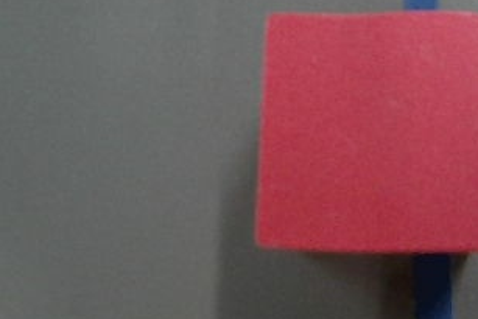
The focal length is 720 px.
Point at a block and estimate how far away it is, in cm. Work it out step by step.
Position in the image: (382, 125)
Opposite edges: (379, 14), (379, 251)
Size in the image = 251 - 14 = 237 px
True size ≈ 4.9 cm
Distance = focal length × true size / size in the image = 720 × 4.9 / 237 = 14.9 cm
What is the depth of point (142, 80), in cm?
20.6
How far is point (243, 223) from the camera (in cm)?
19.7
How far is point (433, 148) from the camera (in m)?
0.148
